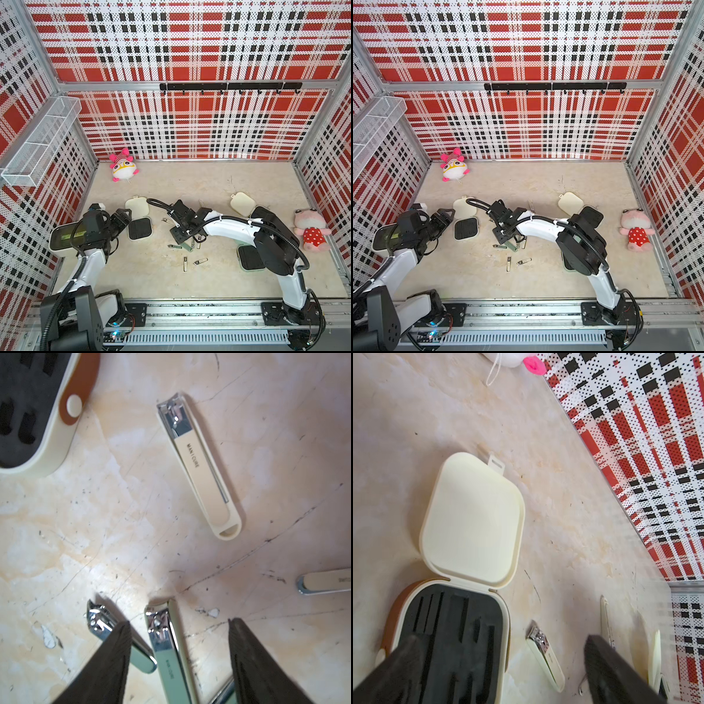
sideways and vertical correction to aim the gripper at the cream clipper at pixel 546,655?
right: 2.0 inches; down: 6.2 inches
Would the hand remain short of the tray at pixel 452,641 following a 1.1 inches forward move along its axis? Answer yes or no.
yes
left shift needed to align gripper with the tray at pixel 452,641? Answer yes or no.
yes
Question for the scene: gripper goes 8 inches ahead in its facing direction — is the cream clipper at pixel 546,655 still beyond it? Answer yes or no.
no
